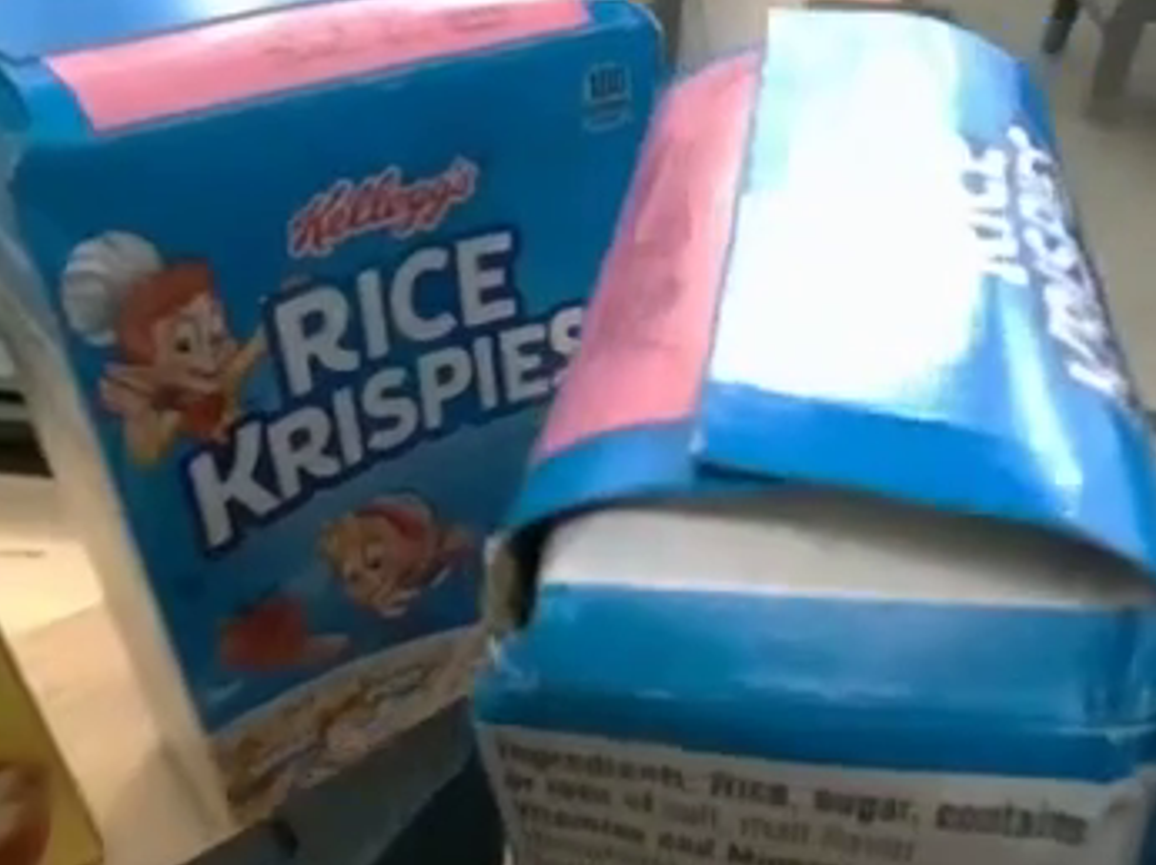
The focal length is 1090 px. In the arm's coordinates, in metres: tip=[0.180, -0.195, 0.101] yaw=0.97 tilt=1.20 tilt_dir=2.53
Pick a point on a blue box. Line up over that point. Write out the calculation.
Blue box: pixel (846, 592)
Where the gripper would land: (756, 707)
Gap right in the image ≈ -0.001 m
Gap up in the image ≈ -0.029 m, ignoring height (the point only appears above the landing spot because of the viewpoint)
Image right, in the arm's axes = (cos(yaw), sin(yaw)) = (cos(0.97), sin(0.97)) = (0.565, 0.825)
Image up, in the arm's axes = (-sin(yaw), cos(yaw)) = (-0.825, 0.565)
Move = gap right × image right + gap up × image up = -0.001 × (0.565, 0.825) + (-0.029) × (-0.825, 0.565) = (0.023, -0.017) m
Goal = tip + move = (0.180, -0.195) + (0.023, -0.017) = (0.203, -0.212) m
Distance to move = √(0.023² + (-0.017)²) = 0.029 m
Already lined up (within 0.02 m)? 0.029 ≥ 0.02, so no
